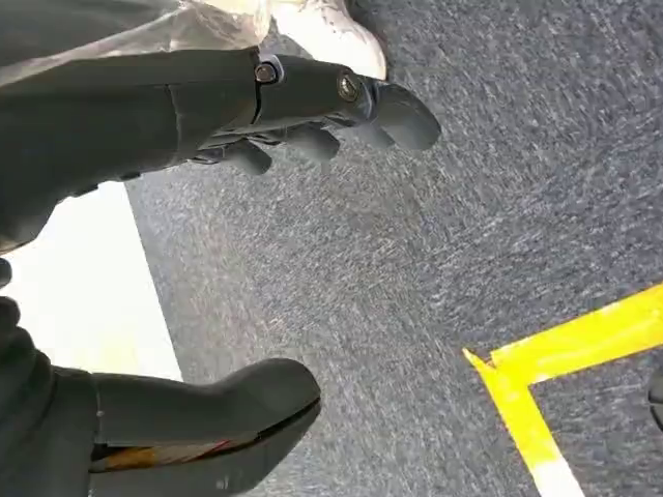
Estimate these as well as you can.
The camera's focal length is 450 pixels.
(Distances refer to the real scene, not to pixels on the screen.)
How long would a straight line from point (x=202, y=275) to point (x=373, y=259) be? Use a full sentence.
The distance separating point (x=202, y=275) and point (x=373, y=259) is roughly 27.4 inches.
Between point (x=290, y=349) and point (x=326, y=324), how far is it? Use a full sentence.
A string stretched from point (x=326, y=324) to point (x=290, y=349) would measure 6.2 inches.
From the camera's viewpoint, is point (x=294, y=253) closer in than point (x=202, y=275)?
Yep.
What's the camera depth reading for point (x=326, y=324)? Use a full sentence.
Measured from the camera, point (x=326, y=324) is 38.2 inches away.
